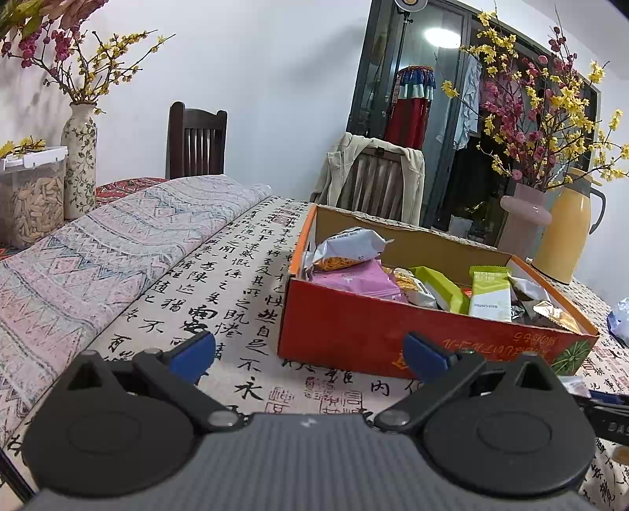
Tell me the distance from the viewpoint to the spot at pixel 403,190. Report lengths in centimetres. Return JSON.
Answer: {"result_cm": 139}
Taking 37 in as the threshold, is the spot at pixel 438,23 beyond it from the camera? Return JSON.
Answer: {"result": true}
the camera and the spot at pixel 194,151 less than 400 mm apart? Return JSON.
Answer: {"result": false}
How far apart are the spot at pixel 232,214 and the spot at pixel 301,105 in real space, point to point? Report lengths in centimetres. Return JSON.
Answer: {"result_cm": 158}
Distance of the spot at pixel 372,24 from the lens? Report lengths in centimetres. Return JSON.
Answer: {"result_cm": 159}
